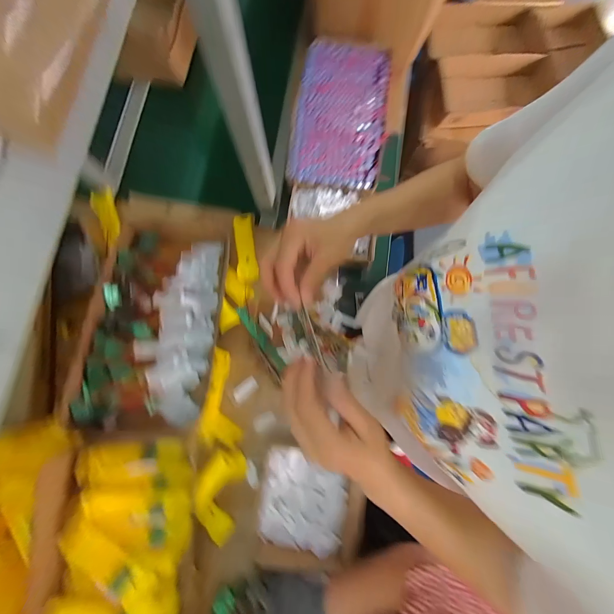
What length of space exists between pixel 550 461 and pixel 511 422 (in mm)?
26

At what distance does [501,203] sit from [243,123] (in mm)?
395

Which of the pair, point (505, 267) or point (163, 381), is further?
point (163, 381)

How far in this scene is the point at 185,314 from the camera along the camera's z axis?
1.816 ft

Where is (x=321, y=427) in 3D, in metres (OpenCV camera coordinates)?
(0.012, 0.105, 0.236)

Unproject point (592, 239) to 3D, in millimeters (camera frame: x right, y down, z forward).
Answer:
(169, -40, 160)

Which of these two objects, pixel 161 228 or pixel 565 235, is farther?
pixel 161 228

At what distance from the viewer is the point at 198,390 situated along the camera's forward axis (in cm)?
53.8

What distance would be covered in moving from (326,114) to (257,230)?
1.088ft

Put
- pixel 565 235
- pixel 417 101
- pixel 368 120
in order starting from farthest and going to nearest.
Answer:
pixel 417 101 → pixel 368 120 → pixel 565 235

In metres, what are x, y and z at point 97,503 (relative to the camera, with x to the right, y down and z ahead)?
(-0.338, 0.317, 0.435)

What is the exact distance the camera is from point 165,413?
504 mm

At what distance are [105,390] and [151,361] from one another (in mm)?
80

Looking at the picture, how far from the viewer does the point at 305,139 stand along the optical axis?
25.77 inches

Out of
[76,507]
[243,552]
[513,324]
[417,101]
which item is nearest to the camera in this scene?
[513,324]

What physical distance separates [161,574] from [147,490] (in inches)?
5.28

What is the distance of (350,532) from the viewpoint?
556 mm

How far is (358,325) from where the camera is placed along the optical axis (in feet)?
1.648

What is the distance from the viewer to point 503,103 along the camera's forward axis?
984mm

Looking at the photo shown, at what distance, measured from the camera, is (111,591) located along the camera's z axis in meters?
0.414

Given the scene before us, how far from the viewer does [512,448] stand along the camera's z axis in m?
0.177

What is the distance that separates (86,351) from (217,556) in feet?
1.554

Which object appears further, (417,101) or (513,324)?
(417,101)
